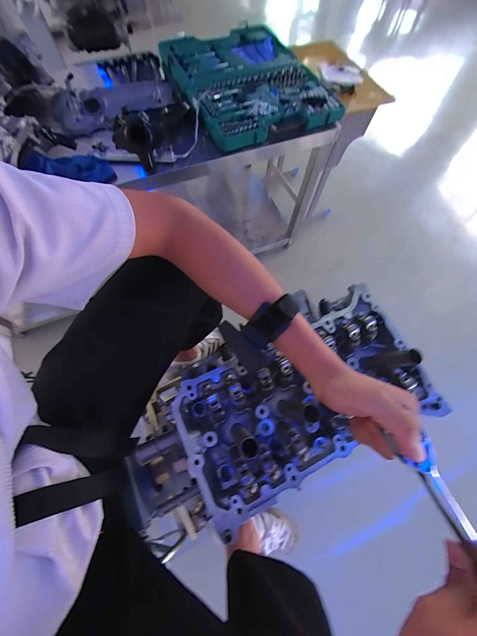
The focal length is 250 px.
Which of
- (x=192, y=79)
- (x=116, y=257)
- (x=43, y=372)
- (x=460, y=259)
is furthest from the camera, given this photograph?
(x=460, y=259)

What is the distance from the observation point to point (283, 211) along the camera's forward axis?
5.978ft

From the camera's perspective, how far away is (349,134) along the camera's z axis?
1212mm

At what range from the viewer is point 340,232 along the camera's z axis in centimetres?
180.3

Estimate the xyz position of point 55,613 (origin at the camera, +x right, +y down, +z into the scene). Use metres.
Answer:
(-0.196, 0.317, 0.272)

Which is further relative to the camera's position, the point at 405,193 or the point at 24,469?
the point at 405,193

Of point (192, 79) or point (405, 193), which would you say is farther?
point (405, 193)

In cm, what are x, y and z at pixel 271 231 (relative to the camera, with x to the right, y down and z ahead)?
(21.6, -56.3, 165.7)

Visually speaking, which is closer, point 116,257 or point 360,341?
point 116,257

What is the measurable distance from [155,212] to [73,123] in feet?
3.435

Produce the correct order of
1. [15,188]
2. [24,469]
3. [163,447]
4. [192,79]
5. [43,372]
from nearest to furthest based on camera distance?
[15,188]
[24,469]
[43,372]
[163,447]
[192,79]

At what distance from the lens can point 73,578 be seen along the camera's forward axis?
0.292 m

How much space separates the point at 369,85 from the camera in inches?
41.53

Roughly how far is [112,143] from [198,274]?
917 millimetres

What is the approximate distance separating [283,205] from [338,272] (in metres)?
0.623

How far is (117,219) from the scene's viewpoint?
0.233 m

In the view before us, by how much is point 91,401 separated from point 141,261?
0.712ft

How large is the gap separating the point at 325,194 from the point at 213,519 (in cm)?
189.0

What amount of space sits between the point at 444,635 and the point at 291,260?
1.871 m

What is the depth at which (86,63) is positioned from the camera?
6.367 ft

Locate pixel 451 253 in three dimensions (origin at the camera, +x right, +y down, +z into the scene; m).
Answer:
(1.454, -0.438, 1.734)

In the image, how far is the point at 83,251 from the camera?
0.220 m

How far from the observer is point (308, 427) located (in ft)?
1.286
